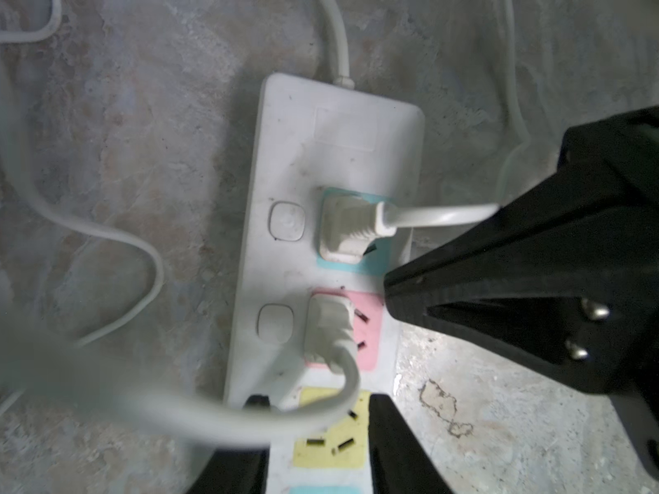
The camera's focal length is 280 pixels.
How far left or right should I steer the arm to line up with the white plug near (x=330, y=309)? Reply in plain English.

Best guess: 0.2 in right.

Project the fingertip-to-power strip near (x=336, y=138) vector onto the approach axis: how long is it? Reply in plain English.

2.7 in or so.

what's the forward distance to the white plug near (x=330, y=309) from the fingertips along the tool axis
Reply in plain English.

About 1.2 in along the axis.

What's the vertical misalignment between the gripper heading and the power strip near (x=336, y=138), seen in the wrist cam? Reply in plain English.

It's 2.9 in up.

